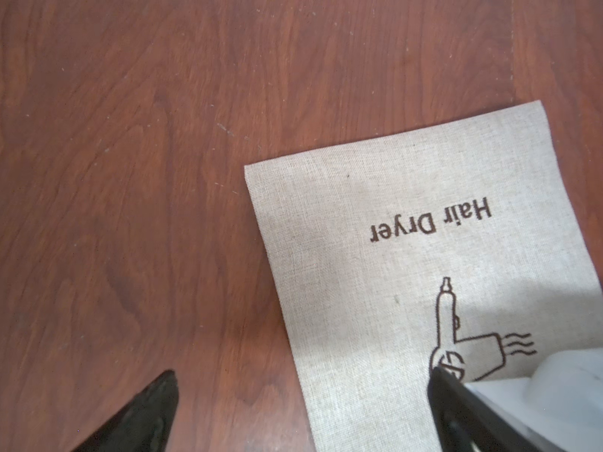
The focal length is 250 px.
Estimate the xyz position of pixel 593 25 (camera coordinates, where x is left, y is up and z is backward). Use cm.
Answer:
(-24.8, 16.0, -21.5)

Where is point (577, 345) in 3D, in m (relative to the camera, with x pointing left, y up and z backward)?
(-0.181, -0.073, -0.160)

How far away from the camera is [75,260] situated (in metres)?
0.14

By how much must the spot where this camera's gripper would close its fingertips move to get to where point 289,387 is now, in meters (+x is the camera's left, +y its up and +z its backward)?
(0.009, -0.034, -0.048)

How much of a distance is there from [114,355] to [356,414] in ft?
0.45

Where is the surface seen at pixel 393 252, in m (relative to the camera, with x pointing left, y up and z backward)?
(-0.059, -0.016, -0.162)

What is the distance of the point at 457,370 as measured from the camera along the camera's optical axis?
0.15m

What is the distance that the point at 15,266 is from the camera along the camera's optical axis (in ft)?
0.47

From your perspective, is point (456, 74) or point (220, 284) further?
point (456, 74)

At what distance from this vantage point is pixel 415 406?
0.478 feet

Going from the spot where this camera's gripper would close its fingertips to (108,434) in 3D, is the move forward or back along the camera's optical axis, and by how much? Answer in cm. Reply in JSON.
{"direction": "back", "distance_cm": 2.9}

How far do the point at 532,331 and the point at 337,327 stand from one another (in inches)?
5.06

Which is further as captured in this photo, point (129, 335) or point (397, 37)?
point (397, 37)

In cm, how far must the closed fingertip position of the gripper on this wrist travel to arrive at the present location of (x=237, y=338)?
6.4

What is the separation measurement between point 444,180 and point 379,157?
0.05 m

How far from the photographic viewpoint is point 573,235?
17.5 cm

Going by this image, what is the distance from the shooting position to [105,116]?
0.534ft

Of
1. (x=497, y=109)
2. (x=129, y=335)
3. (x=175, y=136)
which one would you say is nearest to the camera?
(x=129, y=335)

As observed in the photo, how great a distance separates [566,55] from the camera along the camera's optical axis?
0.21m

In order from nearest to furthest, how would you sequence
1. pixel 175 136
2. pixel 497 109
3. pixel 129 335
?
1. pixel 129 335
2. pixel 175 136
3. pixel 497 109

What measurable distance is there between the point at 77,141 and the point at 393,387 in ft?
0.77

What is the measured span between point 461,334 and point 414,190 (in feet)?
0.30

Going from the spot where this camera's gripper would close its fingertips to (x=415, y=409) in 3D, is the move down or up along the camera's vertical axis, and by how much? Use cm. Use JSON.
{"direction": "down", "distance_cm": 4.9}

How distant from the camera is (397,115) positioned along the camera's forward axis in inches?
7.13

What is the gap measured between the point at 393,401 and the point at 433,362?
0.03m

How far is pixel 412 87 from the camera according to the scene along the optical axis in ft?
0.61
